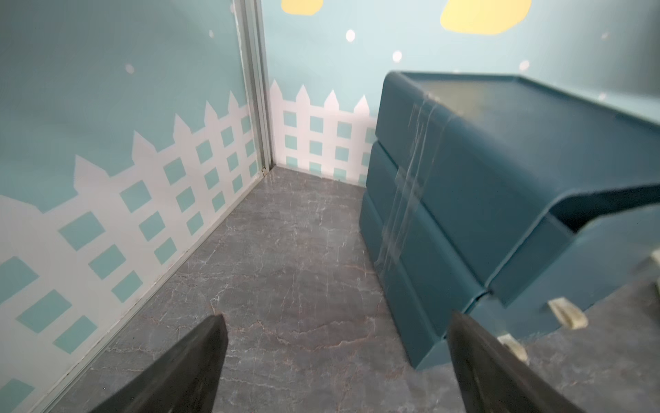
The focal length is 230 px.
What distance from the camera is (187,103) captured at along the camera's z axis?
1.079ft

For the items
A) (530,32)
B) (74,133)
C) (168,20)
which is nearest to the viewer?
(74,133)

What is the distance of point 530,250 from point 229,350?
0.913 feet

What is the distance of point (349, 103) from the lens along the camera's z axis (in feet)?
1.41

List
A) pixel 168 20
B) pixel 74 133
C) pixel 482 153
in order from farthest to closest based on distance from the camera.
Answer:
pixel 168 20
pixel 74 133
pixel 482 153

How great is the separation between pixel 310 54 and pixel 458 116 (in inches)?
12.85

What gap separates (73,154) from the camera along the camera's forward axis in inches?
8.74

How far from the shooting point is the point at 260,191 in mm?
449

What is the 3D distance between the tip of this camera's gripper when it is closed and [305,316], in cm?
20.4

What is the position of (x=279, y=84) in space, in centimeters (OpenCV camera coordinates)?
(-10.3, -21.0, 44.6)

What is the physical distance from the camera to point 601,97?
331mm

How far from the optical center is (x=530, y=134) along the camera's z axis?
0.493 ft

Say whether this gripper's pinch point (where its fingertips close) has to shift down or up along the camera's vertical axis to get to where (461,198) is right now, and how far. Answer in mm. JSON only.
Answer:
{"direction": "up", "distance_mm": 52}

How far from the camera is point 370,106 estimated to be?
42.3 centimetres

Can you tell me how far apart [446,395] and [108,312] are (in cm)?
39.8

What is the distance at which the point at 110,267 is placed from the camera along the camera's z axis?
278 millimetres

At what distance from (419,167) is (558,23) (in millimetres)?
312

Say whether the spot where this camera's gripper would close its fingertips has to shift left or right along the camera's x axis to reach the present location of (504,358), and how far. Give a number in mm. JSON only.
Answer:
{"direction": "right", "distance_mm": 51}

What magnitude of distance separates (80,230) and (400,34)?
0.47 metres

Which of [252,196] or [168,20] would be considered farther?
[252,196]

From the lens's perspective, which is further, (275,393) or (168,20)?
(168,20)

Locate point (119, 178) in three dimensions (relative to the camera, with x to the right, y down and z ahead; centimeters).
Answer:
(-24.7, -2.4, 26.5)

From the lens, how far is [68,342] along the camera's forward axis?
0.25 metres

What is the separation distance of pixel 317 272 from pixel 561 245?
264 mm

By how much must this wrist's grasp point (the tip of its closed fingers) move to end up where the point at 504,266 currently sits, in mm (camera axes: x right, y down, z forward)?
(98, -15, 37)

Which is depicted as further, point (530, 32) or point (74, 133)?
point (530, 32)

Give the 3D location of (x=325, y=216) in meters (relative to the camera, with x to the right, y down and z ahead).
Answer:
(-0.014, 0.027, 0.410)
